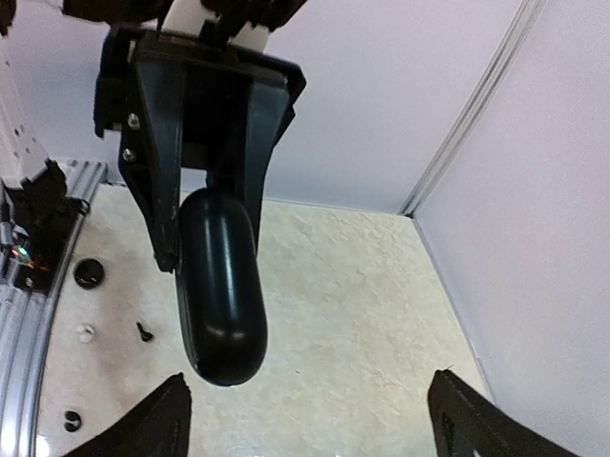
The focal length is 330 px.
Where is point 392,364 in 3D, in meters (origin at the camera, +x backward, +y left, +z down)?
(-0.479, -0.138, 0.220)

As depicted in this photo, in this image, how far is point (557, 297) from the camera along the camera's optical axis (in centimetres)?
40.7

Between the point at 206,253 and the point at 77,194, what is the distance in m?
0.581

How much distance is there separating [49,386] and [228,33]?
44.1 cm

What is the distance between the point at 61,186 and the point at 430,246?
28.94 inches

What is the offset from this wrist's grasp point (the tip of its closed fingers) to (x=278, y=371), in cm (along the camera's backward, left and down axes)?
(-32.6, 4.0, 14.7)

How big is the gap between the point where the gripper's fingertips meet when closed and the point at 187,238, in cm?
6.2

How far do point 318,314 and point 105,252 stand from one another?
0.360m

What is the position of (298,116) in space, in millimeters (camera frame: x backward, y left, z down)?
(-588, 15, -207)

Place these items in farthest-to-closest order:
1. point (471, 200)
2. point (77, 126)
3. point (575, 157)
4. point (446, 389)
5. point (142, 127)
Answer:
point (471, 200) → point (77, 126) → point (575, 157) → point (142, 127) → point (446, 389)

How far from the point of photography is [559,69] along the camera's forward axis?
0.403 m

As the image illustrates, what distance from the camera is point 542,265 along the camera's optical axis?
0.443 metres

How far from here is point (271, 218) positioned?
24.65 inches

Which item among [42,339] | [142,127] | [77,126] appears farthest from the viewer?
[77,126]

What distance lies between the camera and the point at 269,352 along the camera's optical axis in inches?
17.17

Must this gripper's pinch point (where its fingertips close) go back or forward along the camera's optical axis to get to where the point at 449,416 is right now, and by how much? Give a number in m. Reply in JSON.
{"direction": "back", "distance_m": 0.018}

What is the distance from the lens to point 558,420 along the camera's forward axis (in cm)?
34.8

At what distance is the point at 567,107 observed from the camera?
0.397m

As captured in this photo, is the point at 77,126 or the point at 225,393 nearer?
the point at 225,393

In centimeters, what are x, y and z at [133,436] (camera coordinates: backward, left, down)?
(-5.7, 4.0, 4.8)

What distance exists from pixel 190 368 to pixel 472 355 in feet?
1.630

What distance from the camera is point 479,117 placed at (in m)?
0.598

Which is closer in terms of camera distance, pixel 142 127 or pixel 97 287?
pixel 142 127

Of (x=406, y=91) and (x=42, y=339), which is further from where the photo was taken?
(x=406, y=91)

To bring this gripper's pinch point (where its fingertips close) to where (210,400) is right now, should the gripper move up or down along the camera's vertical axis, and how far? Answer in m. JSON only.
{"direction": "down", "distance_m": 0.168}

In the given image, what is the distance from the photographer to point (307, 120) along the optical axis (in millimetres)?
596

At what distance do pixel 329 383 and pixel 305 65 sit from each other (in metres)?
0.509
